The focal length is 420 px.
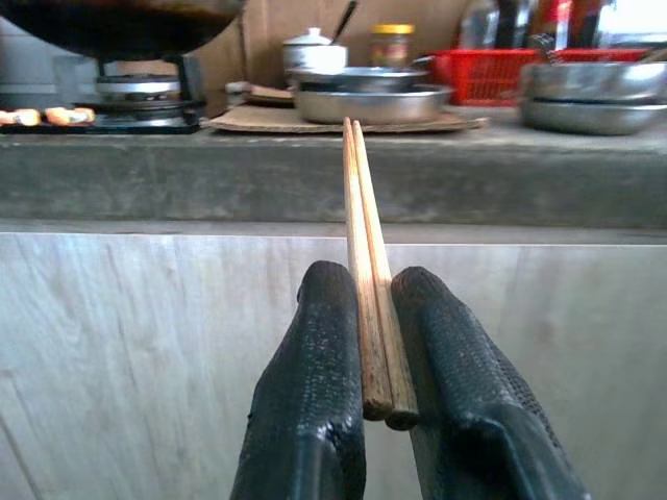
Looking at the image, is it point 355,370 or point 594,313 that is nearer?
point 355,370

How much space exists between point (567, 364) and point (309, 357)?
494 millimetres

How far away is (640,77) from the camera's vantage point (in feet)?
1.327

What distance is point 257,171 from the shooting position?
1.283ft

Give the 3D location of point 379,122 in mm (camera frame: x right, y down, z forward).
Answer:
(44, -121, 418)

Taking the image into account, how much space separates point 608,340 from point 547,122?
0.240m

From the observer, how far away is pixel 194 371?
0.505 meters

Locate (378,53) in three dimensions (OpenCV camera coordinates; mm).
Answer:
(80, -351, 777)

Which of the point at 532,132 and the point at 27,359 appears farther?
the point at 27,359

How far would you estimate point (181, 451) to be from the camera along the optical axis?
569 mm

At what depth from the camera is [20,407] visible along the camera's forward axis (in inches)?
21.79

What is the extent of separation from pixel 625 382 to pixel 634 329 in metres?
0.074

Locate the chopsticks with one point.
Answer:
(366,281)

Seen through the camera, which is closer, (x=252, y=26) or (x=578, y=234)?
(x=578, y=234)

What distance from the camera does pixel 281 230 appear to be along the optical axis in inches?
16.46

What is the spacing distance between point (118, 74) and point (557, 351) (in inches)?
26.63

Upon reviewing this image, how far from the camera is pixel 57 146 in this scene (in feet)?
1.290

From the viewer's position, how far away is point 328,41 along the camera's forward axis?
0.750 m
